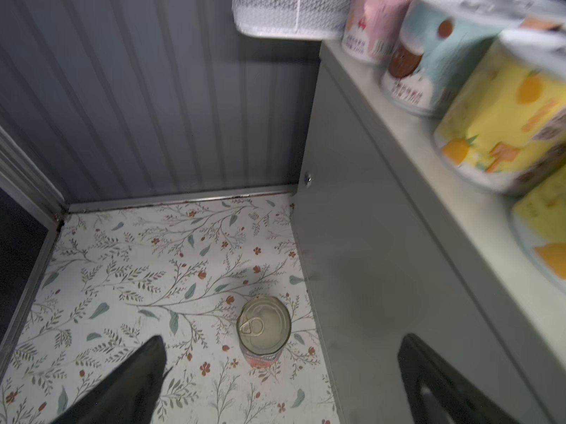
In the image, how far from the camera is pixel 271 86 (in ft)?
1.478

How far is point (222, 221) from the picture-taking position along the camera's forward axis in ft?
1.776

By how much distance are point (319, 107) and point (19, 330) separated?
0.573 m

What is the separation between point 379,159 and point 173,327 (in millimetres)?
407

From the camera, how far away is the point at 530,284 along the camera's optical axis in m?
0.113

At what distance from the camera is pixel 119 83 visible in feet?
1.300

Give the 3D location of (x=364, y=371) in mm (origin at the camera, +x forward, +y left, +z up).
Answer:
(270, -93, -170)

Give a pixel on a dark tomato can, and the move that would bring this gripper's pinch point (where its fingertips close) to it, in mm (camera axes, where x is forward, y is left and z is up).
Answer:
[263,329], offset (225, 25, -96)

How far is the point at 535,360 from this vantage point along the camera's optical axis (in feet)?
0.336

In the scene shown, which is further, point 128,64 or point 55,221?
point 55,221

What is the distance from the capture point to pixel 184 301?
1.418ft

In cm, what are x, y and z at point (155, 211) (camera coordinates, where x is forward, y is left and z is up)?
(54.2, 29.2, 0.2)

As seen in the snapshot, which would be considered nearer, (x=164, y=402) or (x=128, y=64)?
(x=164, y=402)

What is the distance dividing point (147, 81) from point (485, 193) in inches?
18.86

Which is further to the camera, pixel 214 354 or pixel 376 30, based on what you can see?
pixel 214 354

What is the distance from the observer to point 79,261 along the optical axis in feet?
1.499

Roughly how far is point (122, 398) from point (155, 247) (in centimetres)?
47.3

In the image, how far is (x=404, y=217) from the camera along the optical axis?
0.579 feet
